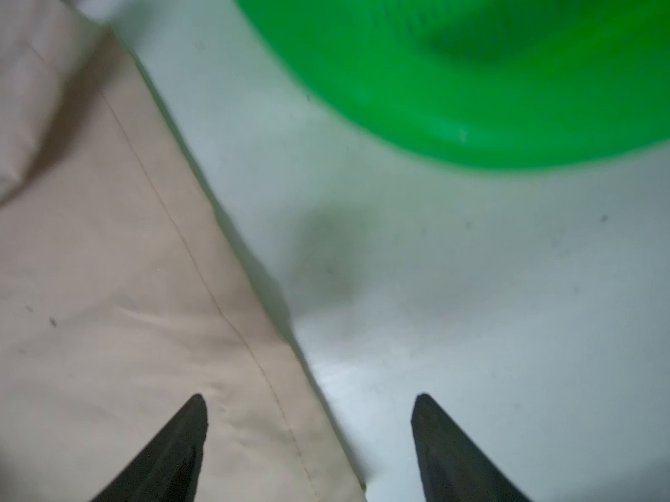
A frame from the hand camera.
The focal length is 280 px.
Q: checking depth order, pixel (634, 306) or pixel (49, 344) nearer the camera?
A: pixel (49, 344)
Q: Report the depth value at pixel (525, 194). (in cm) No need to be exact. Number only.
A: 15
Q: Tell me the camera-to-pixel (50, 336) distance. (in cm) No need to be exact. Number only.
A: 13
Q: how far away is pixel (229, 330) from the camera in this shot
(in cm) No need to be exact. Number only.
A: 14
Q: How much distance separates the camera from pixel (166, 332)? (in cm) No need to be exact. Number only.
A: 14
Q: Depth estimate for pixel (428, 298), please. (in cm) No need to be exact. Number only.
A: 15
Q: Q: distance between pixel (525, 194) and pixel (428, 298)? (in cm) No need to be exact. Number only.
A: 7
